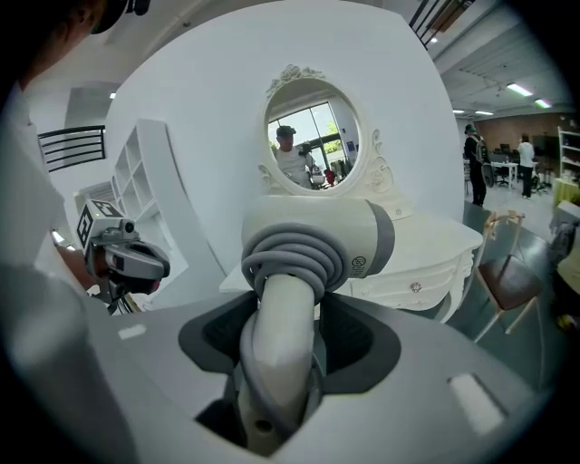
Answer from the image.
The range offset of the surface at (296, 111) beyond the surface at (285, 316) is 52 cm.
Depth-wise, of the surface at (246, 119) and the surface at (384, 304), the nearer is the surface at (384, 304).
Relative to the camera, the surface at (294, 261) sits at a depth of 8 cm.
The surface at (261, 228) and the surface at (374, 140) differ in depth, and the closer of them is the surface at (261, 228).
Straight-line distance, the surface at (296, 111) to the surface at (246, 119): 28 cm.
